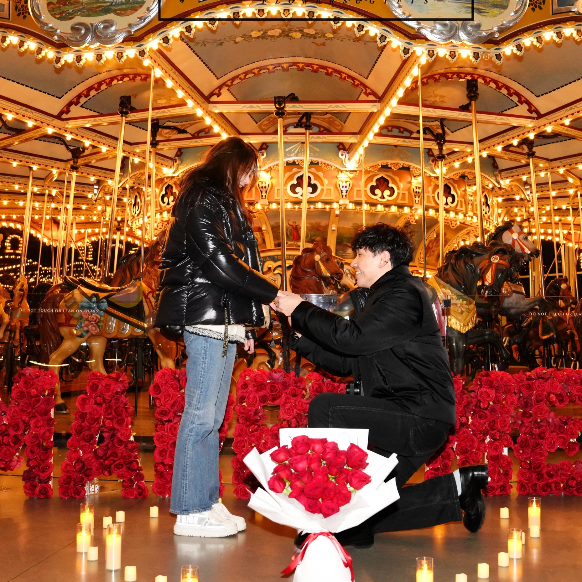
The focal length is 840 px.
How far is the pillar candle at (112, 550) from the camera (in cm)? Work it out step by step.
Edges: (114, 523), (112, 570)
Actual span ≈ 17.7 cm
Apparent span = √((114 − 112)² + (570 − 523)²) = 47 px
Distance from the camera = focal length × actual span / apparent span = 840 × 17.7 / 47 = 316.3 cm
